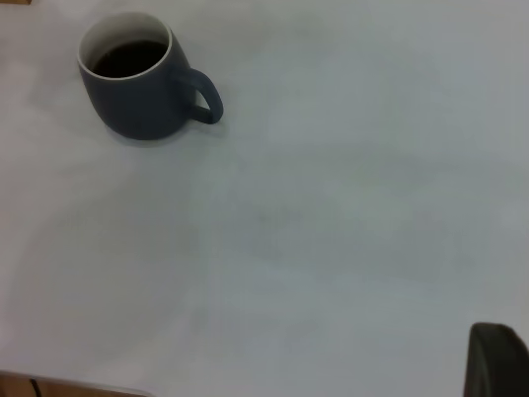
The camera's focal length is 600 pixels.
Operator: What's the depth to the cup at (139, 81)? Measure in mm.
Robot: Around 510 mm
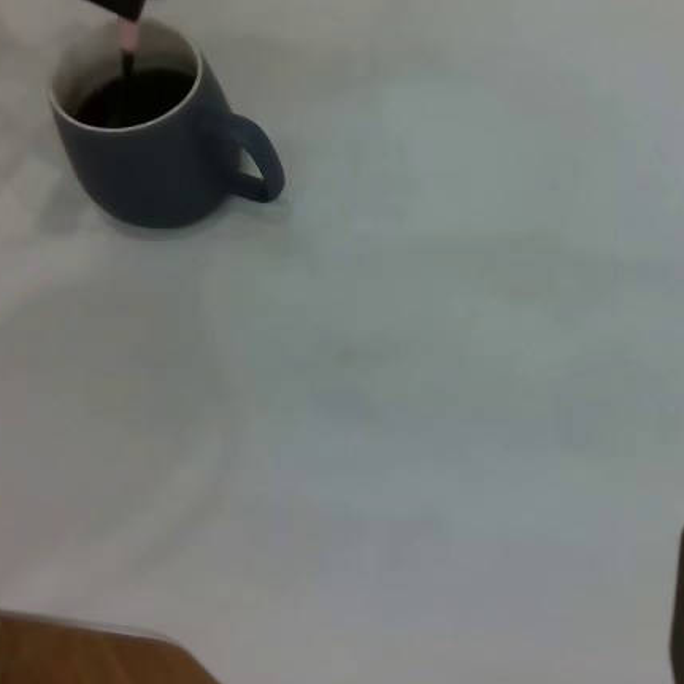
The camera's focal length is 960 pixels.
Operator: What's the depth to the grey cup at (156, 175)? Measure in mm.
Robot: Around 539 mm
